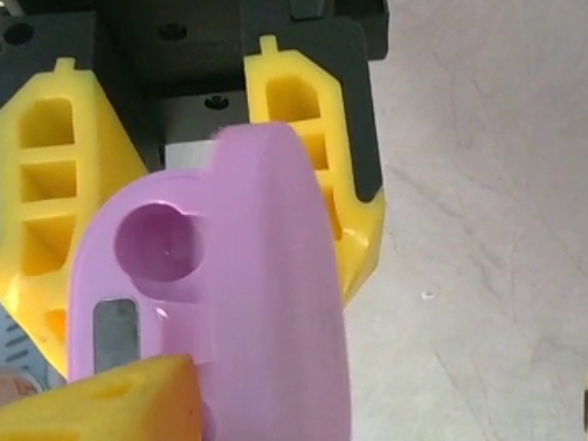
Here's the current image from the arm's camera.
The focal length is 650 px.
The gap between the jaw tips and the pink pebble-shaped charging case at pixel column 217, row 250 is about 3.2 centimeters.
